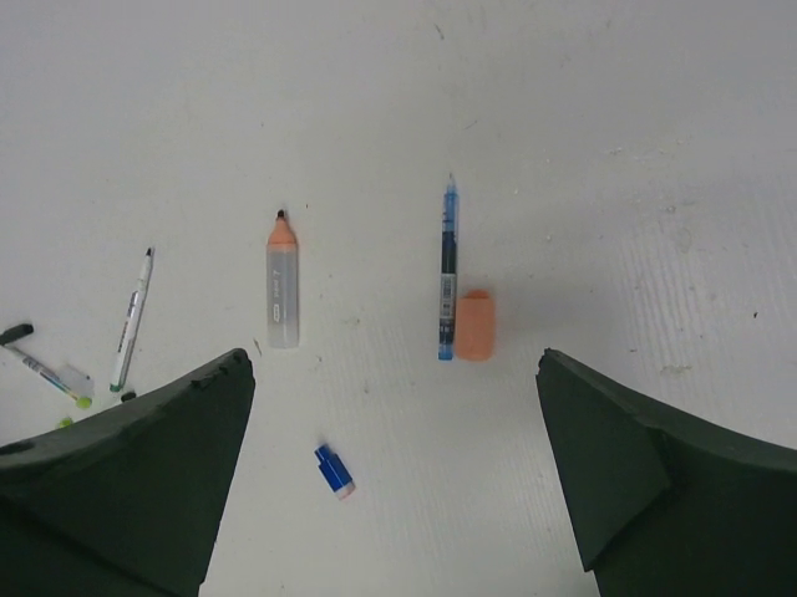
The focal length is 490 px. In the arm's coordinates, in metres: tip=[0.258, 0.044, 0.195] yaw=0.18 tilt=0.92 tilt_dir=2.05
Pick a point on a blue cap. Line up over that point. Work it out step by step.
Blue cap: pixel (330, 467)
Going straight down, the gripper lands at: (493, 326)
Error right in the image ≈ -0.118 m
Error up in the image ≈ -0.107 m
Image right, in the arm's axes = (cos(yaw), sin(yaw)) = (cos(0.18), sin(0.18)) = (0.984, 0.179)
Image up, in the arm's axes = (-sin(yaw), cos(yaw)) = (-0.179, 0.984)
Move = error right × image right + error up × image up = -0.118 × (0.984, 0.179) + (-0.107) × (-0.179, 0.984) = (-0.097, -0.126) m
Goal = tip + move = (0.258, 0.044) + (-0.097, -0.126) = (0.161, -0.082) m
Length of the move = √((-0.097)² + (-0.126)²) = 0.159 m
Lined up before moving (within 0.02 m)? 0.159 ≥ 0.02, so no
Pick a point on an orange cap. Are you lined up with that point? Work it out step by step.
Orange cap: pixel (475, 338)
Going straight down, the gripper lands at: (493, 326)
Error right in the image ≈ -0.010 m
Error up in the image ≈ -0.007 m
Image right, in the arm's axes = (cos(yaw), sin(yaw)) = (cos(0.18), sin(0.18)) = (0.984, 0.179)
Image up, in the arm's axes = (-sin(yaw), cos(yaw)) = (-0.179, 0.984)
Move = error right × image right + error up × image up = -0.010 × (0.984, 0.179) + (-0.007) × (-0.179, 0.984) = (-0.009, -0.009) m
Goal = tip + move = (0.258, 0.044) + (-0.009, -0.009) = (0.249, 0.035) m
Length of the move = √((-0.009)² + (-0.009)²) = 0.013 m
Lined up (within 0.02 m)? 0.013 < 0.02, so yes
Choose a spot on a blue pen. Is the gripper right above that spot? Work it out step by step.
Blue pen: pixel (450, 204)
Going straight down, the gripper lands at: (493, 326)
Error right in the image ≈ -0.030 m
Error up in the image ≈ 0.080 m
Image right, in the arm's axes = (cos(yaw), sin(yaw)) = (cos(0.18), sin(0.18)) = (0.984, 0.179)
Image up, in the arm's axes = (-sin(yaw), cos(yaw)) = (-0.179, 0.984)
Move = error right × image right + error up × image up = -0.030 × (0.984, 0.179) + 0.080 × (-0.179, 0.984) = (-0.044, 0.073) m
Goal = tip + move = (0.258, 0.044) + (-0.044, 0.073) = (0.214, 0.117) m
Length of the move = √((-0.044)² + 0.073²) = 0.085 m
Lined up (within 0.02 m)? 0.085 ≥ 0.02, so no
